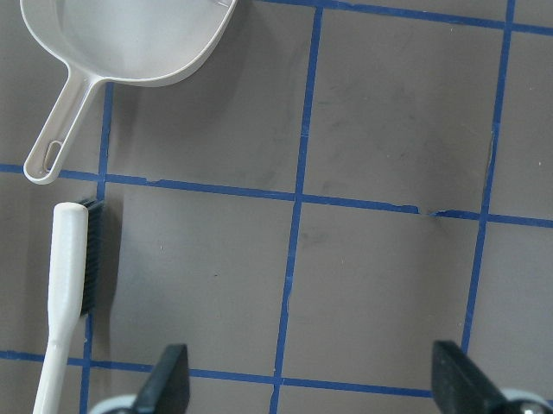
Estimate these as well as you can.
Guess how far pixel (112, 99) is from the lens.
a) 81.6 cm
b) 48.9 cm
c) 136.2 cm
b
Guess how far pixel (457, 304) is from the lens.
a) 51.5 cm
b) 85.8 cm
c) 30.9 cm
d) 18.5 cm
a
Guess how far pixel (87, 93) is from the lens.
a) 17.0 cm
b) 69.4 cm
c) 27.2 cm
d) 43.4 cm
d
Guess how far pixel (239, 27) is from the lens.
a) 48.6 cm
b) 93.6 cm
a
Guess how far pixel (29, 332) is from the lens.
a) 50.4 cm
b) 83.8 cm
a
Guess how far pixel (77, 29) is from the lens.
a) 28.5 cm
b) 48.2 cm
b
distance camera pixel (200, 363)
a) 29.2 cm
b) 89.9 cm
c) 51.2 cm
c
